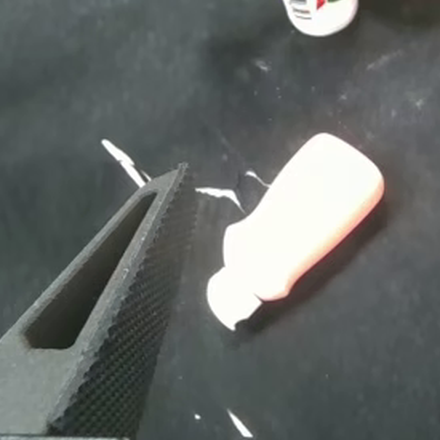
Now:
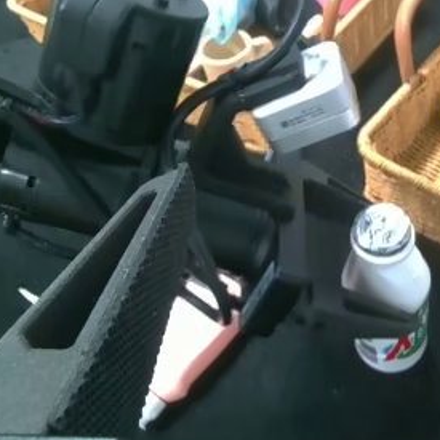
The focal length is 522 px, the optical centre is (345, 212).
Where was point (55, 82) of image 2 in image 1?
out of view
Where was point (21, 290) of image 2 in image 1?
[104, 142]
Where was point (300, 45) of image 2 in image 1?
out of view
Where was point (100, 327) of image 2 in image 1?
on the gripper
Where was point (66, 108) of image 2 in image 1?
out of view
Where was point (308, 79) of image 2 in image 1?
out of view
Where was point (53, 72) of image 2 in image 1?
out of view
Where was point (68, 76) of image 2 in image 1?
out of view
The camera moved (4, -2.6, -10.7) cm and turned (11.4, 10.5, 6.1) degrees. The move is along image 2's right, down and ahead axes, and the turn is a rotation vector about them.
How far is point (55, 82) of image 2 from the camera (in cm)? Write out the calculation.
In image 1: out of view, so can't triangulate
Depth by eye ≈ 20.6 cm
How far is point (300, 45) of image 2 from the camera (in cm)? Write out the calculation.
In image 1: out of view, so can't triangulate
Depth by eye ≈ 22.8 cm
